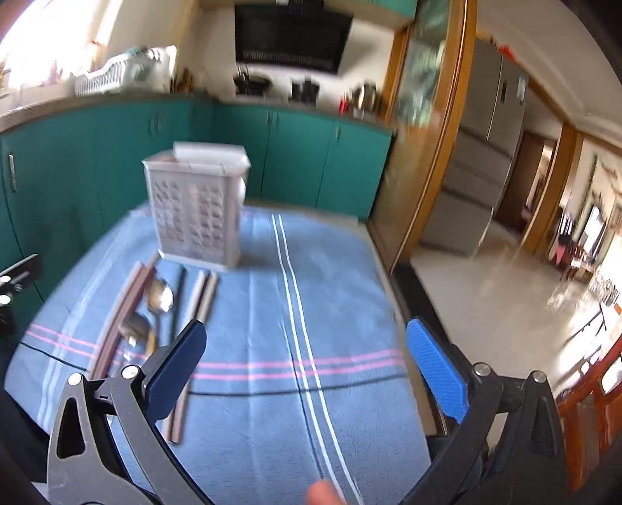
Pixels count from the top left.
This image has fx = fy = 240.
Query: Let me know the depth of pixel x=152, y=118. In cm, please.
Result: About 77.7 centimeters.
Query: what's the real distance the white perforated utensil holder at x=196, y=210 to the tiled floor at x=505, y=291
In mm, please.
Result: About 2299 millimeters.
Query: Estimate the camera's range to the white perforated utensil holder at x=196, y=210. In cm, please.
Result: About 31.7 centimeters.
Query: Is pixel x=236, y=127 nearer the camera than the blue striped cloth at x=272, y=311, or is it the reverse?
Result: The blue striped cloth at x=272, y=311.
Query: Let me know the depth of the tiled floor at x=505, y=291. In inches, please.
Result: About 60.6 inches.
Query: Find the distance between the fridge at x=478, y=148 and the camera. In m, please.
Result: About 1.362 meters.
